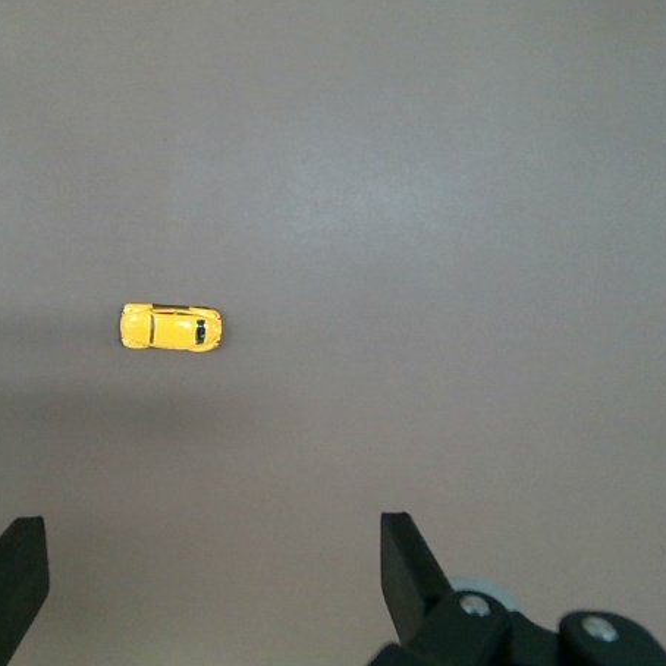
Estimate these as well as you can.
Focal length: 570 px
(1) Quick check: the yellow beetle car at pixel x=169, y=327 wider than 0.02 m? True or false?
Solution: True
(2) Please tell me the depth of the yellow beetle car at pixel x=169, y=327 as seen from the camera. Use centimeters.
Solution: I'd estimate 57.5 cm.
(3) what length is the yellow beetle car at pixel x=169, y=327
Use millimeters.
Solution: Probably 104 mm.
